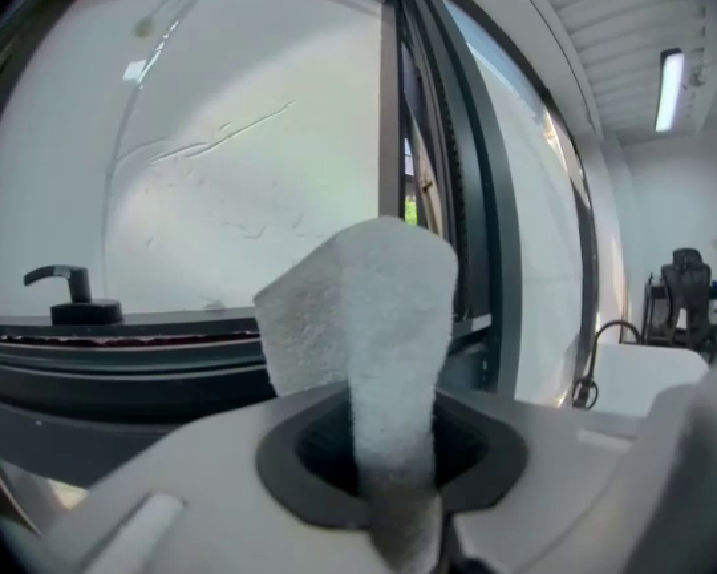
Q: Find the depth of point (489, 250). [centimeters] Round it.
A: 18
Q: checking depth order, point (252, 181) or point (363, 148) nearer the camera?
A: point (252, 181)
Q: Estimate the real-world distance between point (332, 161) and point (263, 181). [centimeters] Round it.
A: 9
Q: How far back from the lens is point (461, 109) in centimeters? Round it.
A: 17
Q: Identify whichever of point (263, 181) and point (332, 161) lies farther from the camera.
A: point (332, 161)
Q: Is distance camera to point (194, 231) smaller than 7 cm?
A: No.
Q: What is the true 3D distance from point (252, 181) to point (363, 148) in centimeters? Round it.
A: 15
